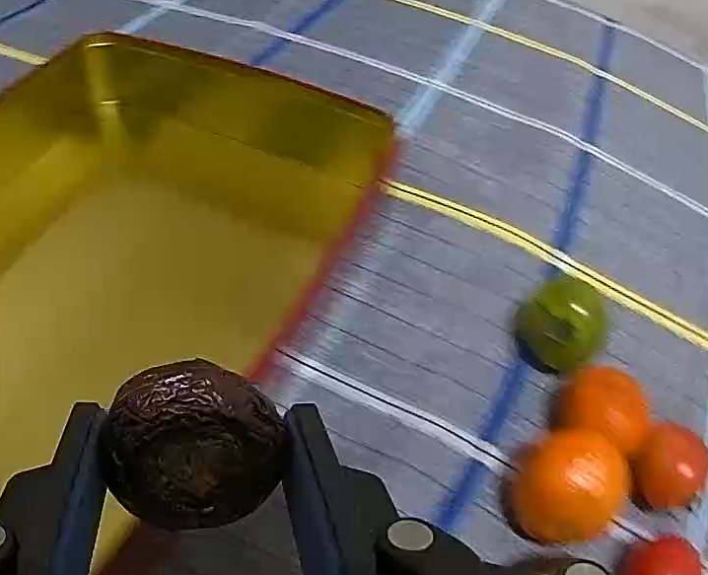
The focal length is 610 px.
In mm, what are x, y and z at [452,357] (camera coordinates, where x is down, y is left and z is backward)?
(28, -40, -241)

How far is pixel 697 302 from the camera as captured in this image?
0.923 feet

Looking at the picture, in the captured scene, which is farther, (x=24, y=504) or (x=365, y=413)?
(x=365, y=413)

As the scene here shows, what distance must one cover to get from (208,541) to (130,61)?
0.778 ft

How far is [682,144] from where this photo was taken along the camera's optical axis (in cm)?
37.1

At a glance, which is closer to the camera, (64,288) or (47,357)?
(47,357)

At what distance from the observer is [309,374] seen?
0.228 m

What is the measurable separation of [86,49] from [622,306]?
29.7cm

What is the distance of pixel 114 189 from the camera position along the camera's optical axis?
271mm

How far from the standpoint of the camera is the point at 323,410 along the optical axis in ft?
0.719

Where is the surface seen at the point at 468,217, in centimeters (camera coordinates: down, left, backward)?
(-3.3, -5.7, -29.2)

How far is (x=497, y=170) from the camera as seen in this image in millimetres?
319

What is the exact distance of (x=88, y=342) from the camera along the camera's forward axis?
0.220 metres

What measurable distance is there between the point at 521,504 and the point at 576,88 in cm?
30.6

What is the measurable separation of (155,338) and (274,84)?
128 mm

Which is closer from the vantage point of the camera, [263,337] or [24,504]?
[24,504]

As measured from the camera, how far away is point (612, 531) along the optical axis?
20.3 cm

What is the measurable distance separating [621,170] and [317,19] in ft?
0.761

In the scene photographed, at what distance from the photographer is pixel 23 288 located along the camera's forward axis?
22.9cm

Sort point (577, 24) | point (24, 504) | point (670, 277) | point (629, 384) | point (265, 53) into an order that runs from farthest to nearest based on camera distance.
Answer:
point (577, 24) > point (265, 53) > point (670, 277) > point (629, 384) > point (24, 504)

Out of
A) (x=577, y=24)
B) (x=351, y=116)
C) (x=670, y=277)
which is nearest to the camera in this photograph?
(x=351, y=116)

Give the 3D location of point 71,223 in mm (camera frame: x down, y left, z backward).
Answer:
(-30, 129, -255)

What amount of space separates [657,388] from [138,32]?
0.379m
